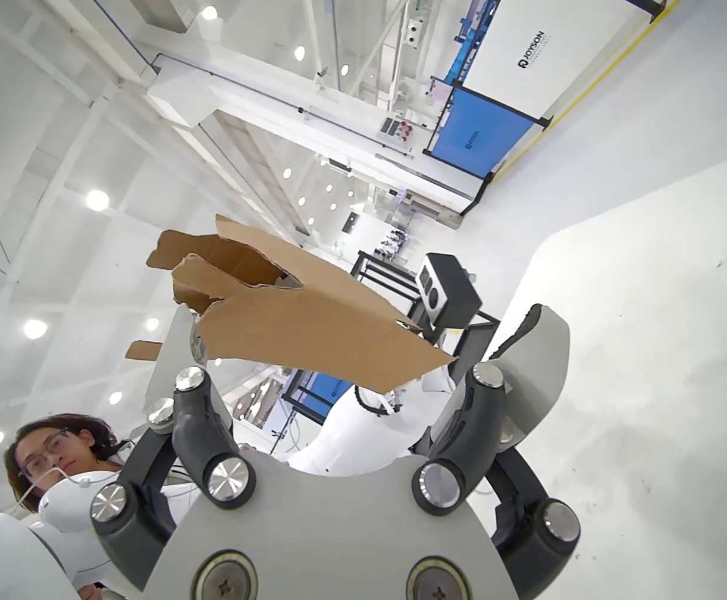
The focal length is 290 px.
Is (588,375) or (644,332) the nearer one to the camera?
(644,332)

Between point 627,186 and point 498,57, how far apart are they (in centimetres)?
212.6

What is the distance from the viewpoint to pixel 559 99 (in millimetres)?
2877

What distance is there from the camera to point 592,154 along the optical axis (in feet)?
6.38

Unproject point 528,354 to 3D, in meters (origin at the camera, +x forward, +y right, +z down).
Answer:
(0.093, 0.052, 0.017)

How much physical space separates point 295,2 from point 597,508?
5531mm

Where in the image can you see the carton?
[298,320]

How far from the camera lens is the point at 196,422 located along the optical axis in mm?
72

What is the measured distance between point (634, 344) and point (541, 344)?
32.9 centimetres

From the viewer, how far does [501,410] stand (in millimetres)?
81

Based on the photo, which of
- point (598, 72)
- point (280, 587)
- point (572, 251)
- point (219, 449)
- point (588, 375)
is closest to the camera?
point (280, 587)

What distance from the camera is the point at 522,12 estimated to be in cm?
215.7

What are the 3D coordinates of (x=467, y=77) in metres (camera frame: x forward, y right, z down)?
(2.995, 1.146, -2.458)

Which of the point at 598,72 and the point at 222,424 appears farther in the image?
the point at 598,72

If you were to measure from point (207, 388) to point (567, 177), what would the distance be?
278.1 centimetres

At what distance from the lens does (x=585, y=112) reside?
7.554 feet

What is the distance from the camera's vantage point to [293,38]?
3799 millimetres

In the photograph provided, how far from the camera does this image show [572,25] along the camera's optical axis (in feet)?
6.86
